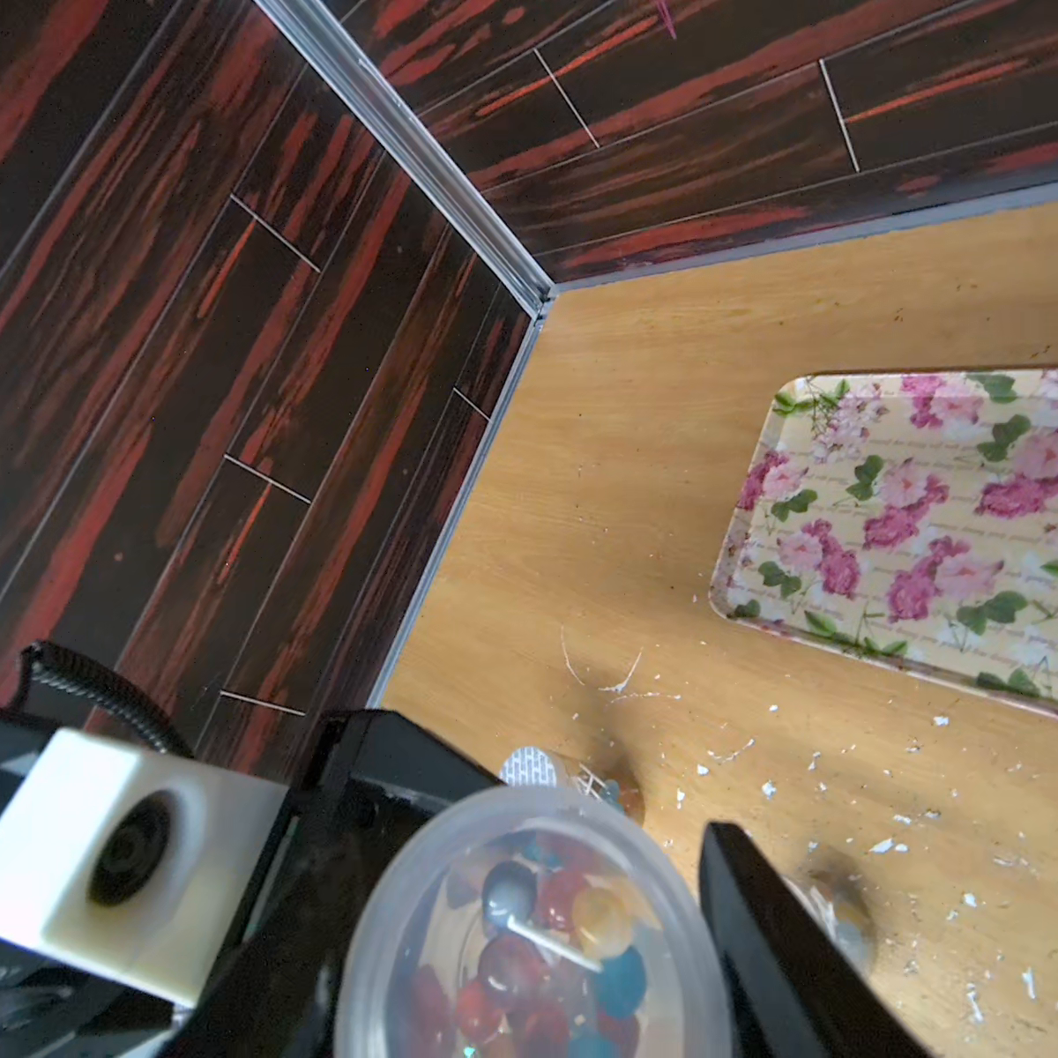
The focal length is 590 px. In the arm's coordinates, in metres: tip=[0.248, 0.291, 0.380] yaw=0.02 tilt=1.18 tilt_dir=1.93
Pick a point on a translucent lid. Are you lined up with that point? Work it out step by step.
Translucent lid: at (534, 945)
Where the gripper would land if lowered straight down: (935, 935)
Gap right in the picture ≈ 0.002 m
Gap up in the picture ≈ -0.010 m
Picture right, in the arm's axes = (cos(yaw), sin(yaw)) = (cos(0.02), sin(0.02)) = (1.000, 0.020)
Picture up, in the arm's axes = (-sin(yaw), cos(yaw)) = (-0.020, 1.000)
Move = gap right * picture right + gap up * picture up = 0.002 * (1.000, 0.020) + (-0.010) * (-0.020, 1.000) = (0.002, -0.010) m
Goal = tip + move = (0.248, 0.291) + (0.002, -0.010) = (0.250, 0.281) m
Length of the move = sqrt(0.002^2 + (-0.010)^2) = 0.010 m
Lined up (within 0.02 m)? 0.010 < 0.02, so yes
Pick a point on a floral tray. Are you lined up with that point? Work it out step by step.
Floral tray: at (1028, 538)
Where the gripper would land if lowered straight down: (935, 935)
Gap right in the picture ≈ 0.120 m
Gap up in the picture ≈ 0.198 m
Picture right, in the arm's axes = (cos(yaw), sin(yaw)) = (cos(0.02), sin(0.02)) = (1.000, 0.020)
Picture up, in the arm's axes = (-sin(yaw), cos(yaw)) = (-0.020, 1.000)
Move = gap right * picture right + gap up * picture up = 0.120 * (1.000, 0.020) + 0.198 * (-0.020, 1.000) = (0.116, 0.200) m
Goal = tip + move = (0.248, 0.291) + (0.116, 0.200) = (0.364, 0.491) m
Length of the move = sqrt(0.116^2 + 0.200^2) = 0.231 m
Lined up (within 0.02 m)? 0.231 >= 0.02, so no
